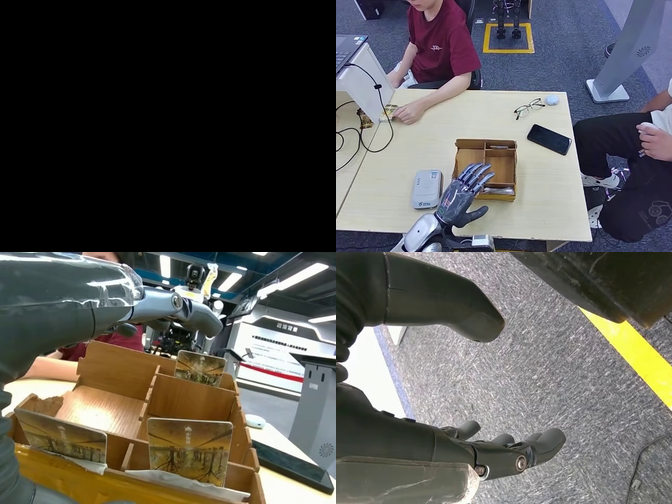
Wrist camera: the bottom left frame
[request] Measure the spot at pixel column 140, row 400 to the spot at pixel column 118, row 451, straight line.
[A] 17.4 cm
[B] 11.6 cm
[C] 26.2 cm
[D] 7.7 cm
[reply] [B] 11.6 cm
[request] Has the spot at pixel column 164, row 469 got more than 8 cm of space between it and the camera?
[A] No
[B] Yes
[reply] [B] Yes
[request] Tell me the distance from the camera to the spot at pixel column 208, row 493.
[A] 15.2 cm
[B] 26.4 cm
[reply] [A] 15.2 cm
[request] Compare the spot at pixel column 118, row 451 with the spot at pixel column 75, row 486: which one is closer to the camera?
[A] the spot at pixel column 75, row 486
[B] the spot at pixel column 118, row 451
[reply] [A] the spot at pixel column 75, row 486
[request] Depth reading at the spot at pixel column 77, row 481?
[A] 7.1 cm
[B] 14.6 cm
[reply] [B] 14.6 cm
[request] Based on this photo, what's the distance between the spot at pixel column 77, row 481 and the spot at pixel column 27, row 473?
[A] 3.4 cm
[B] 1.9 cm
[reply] [A] 3.4 cm
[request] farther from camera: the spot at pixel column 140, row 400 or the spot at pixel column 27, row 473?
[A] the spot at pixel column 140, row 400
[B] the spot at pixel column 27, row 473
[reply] [A] the spot at pixel column 140, row 400
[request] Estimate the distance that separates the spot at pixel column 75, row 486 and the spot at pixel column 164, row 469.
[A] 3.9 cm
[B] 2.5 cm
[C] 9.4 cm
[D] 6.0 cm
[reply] [D] 6.0 cm
